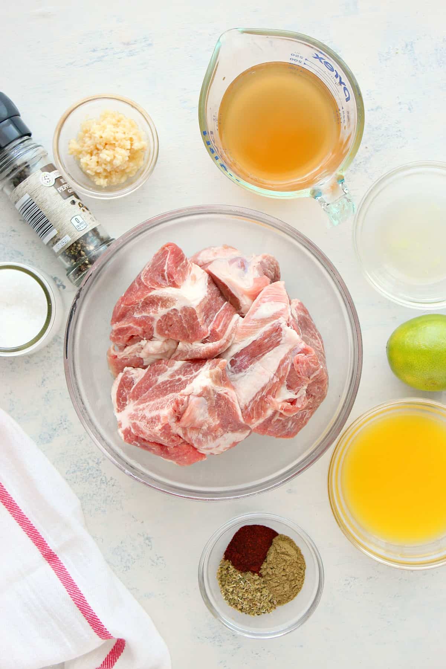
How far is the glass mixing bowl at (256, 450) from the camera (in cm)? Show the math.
Edges: (63, 353), (362, 353)
Real size ≈ 21.1 cm
Size in the image = 362 − 63 = 299 px
Focal length ≈ 1130 px
Distance from the camera = focal length × real size / size in the image = 1130 × 21.1 / 299 = 79.7 cm
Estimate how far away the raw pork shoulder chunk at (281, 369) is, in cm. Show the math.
Edges: (254, 301), (300, 430)
Real size ≈ 9.0 cm
Size in the image = √((300 − 254)² + (430 − 301)²) = 137 px
Distance from the camera = focal length × real size / size in the image = 1130 × 9.0 / 137 = 74.2 cm
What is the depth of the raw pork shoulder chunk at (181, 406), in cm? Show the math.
Edges: (118, 429), (250, 429)
Real size ≈ 8.6 cm
Size in the image = 250 − 118 = 132 px
Distance from the camera = focal length × real size / size in the image = 1130 × 8.6 / 132 = 73.6 cm
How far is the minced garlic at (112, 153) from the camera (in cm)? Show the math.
Edges: (89, 119), (131, 178)
Real size ≈ 5.0 cm
Size in the image = √((131 − 89)² + (178 − 119)²) = 72 px
Distance from the camera = focal length × real size / size in the image = 1130 × 5.0 / 72 = 78.5 cm
